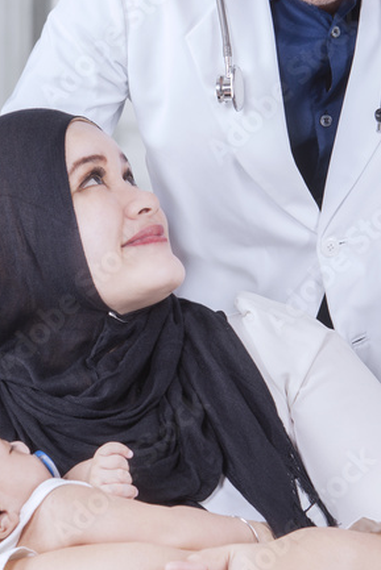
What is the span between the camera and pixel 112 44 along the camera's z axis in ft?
5.83

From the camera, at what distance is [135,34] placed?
177 centimetres

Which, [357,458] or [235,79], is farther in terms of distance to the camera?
[235,79]

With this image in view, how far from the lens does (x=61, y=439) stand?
1.39 m

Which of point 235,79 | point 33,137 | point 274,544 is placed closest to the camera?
point 274,544

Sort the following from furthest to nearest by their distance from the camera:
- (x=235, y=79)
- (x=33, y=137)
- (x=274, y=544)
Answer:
(x=235, y=79) → (x=33, y=137) → (x=274, y=544)

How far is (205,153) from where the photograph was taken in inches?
69.7

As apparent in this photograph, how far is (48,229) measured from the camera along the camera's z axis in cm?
137

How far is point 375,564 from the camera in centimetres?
122

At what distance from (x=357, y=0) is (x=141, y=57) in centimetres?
35

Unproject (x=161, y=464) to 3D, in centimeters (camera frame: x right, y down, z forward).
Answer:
(-3, 21, 135)

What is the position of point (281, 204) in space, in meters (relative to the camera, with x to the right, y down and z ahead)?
(0.14, -0.13, 1.78)

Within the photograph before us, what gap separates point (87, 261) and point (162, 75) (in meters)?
0.52

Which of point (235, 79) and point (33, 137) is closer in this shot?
point (33, 137)

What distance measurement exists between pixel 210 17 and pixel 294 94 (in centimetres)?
18

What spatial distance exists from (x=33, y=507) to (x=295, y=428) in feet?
1.19

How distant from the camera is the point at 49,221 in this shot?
137 centimetres

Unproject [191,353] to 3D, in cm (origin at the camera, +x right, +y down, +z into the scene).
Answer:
(0, 9, 147)

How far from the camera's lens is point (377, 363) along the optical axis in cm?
185

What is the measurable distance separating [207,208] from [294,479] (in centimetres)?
54

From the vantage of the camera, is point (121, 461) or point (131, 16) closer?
point (121, 461)

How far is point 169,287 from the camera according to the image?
1.36 metres

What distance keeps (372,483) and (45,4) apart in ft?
34.1
